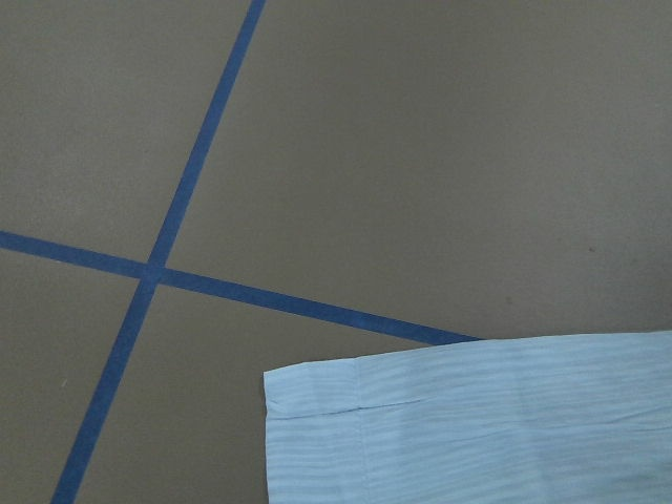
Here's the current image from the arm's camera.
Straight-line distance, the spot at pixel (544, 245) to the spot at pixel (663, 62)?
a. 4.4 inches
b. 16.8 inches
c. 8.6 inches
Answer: c
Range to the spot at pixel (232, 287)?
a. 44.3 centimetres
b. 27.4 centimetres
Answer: b
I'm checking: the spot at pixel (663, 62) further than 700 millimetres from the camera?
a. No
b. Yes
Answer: a
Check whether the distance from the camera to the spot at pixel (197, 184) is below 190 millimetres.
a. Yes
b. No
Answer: b
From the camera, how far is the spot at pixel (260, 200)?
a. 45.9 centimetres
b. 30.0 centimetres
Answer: b
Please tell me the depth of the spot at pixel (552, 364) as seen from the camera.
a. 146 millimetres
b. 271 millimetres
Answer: b
